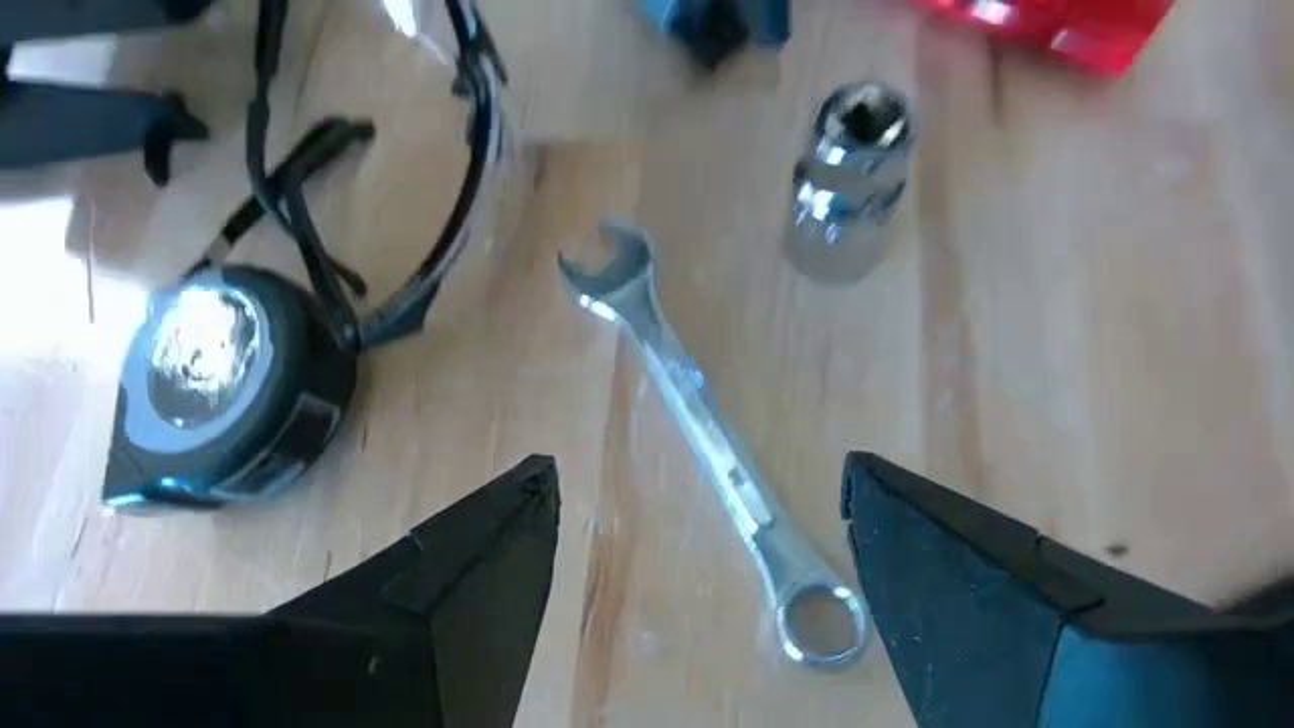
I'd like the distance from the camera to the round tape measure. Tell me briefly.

16.8 centimeters or so.

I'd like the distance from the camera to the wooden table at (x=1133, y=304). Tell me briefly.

18.1 centimeters or so.

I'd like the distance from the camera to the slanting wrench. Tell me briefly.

18.0 centimeters or so.

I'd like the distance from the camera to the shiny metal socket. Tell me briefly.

14.7 centimeters or so.

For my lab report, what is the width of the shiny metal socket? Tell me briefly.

2.6 centimeters, roughly.

